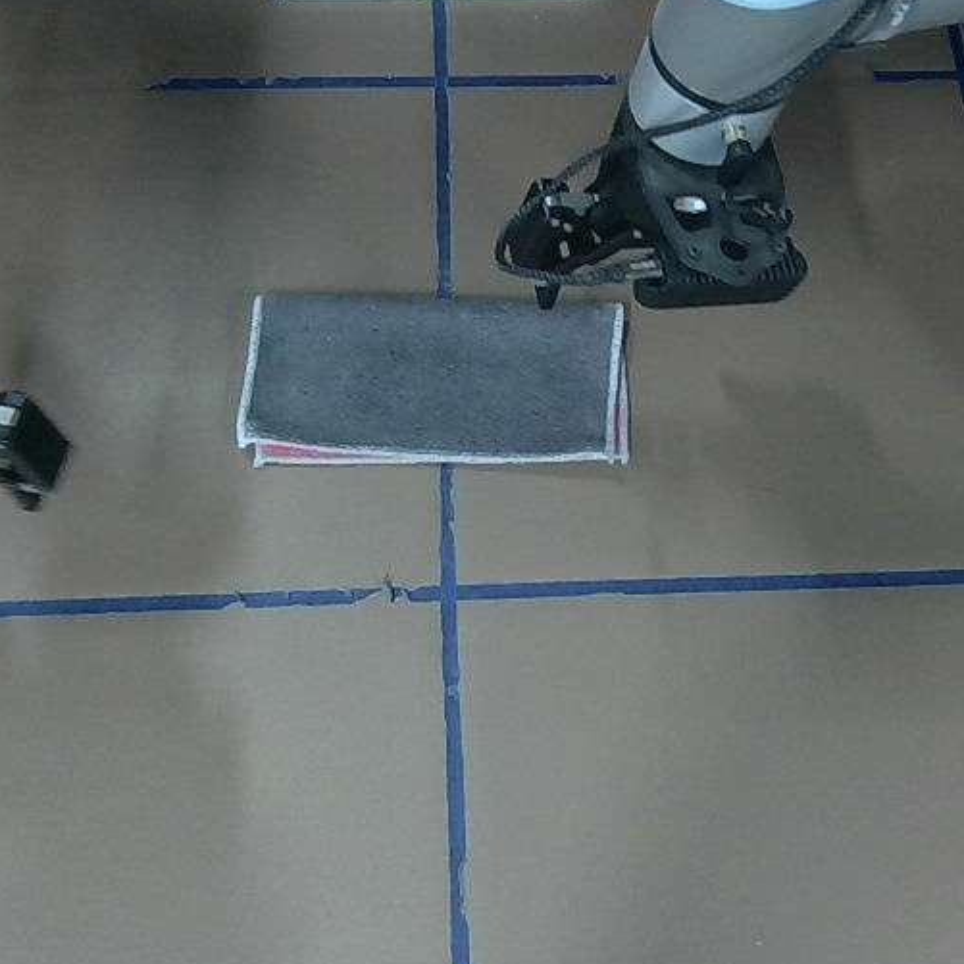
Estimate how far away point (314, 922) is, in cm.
75.1
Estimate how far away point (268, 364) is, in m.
0.883
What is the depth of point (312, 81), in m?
0.989
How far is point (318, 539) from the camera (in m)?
0.843
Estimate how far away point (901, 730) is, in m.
0.812
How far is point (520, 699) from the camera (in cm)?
81.1
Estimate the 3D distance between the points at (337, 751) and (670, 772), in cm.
19.9
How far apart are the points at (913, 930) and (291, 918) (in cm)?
35.5
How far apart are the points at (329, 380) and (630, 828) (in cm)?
34.6
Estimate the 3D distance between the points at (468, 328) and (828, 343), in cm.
24.9
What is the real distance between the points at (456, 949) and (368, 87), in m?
0.606
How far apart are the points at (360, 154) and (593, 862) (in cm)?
51.6
